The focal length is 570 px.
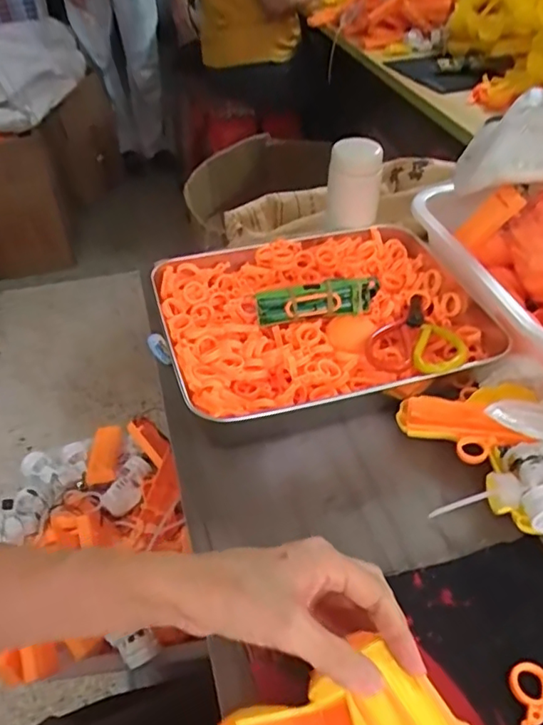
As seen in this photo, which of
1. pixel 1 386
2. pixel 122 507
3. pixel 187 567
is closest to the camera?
pixel 187 567

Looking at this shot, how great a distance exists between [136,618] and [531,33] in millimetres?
1415

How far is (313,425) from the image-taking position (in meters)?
0.514

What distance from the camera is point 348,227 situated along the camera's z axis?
65.4 cm

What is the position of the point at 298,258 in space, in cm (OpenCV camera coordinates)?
(3.0, -11.5, 63.0)

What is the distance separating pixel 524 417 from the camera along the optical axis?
1.390 feet

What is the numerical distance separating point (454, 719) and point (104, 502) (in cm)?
47.4

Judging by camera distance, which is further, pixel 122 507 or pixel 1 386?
pixel 1 386

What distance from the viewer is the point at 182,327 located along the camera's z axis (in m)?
0.551

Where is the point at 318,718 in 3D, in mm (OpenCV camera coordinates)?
(26, 197, 313)

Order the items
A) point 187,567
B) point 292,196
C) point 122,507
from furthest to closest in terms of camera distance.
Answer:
point 292,196 > point 122,507 > point 187,567

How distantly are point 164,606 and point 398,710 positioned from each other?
0.129m

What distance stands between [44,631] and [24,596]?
0.95 inches

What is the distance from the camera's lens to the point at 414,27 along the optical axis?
1466 mm

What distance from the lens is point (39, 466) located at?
69.6 cm

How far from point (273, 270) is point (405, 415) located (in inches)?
8.75

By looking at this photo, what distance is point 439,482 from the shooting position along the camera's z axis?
0.459 meters

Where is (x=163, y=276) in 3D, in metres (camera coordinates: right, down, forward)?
(-0.113, -0.090, 0.591)

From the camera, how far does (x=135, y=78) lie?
2241 millimetres

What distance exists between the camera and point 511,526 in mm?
425

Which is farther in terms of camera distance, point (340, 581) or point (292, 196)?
point (292, 196)

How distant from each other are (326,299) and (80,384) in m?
1.159

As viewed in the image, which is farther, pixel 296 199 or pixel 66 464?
pixel 296 199
